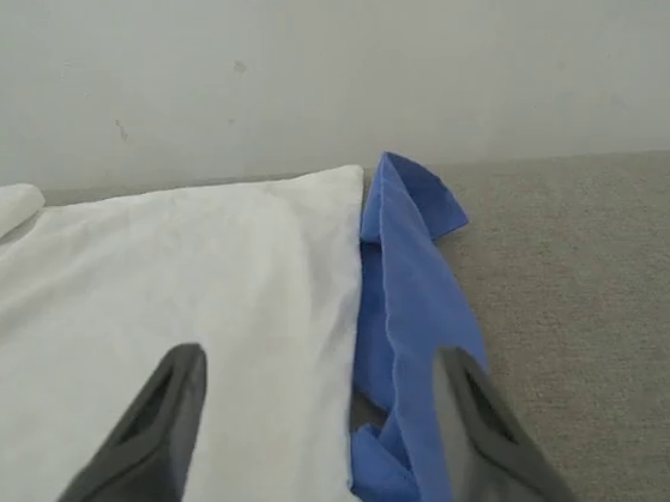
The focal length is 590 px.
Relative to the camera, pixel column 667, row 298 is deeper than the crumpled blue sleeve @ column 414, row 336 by 7.1 centimetres.
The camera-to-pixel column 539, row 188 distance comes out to 37.4 centimetres.
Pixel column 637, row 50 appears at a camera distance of 49.2 centimetres.
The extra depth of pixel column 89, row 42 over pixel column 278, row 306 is 24.5 centimetres.
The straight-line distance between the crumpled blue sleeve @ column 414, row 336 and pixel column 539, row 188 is 21.0 centimetres.
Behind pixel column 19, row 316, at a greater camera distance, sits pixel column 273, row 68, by 23.3 centimetres.
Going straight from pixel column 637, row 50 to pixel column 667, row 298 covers 30.1 centimetres.
